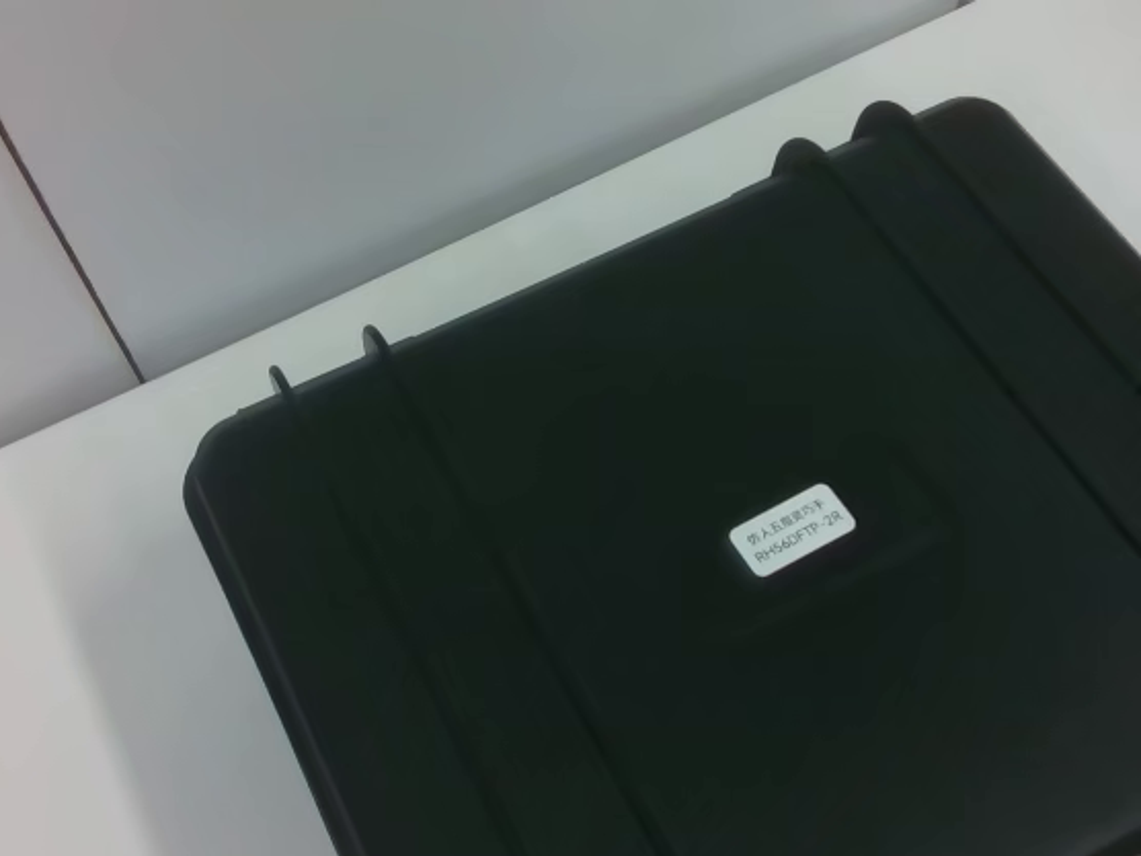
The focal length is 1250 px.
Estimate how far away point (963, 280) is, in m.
0.345
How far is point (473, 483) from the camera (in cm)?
33.5
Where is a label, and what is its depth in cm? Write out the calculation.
Pixel: (791, 532)
Endpoints: (740, 557), (842, 503)
Size in pixels = √((842 - 740)² + (557 - 503)²) = 115 px
Real size ≈ 3.0 cm
Distance = focal length × real size / size in pixels = 1250 × 3.0 / 115 = 32.6 cm
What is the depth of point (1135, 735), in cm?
29.5
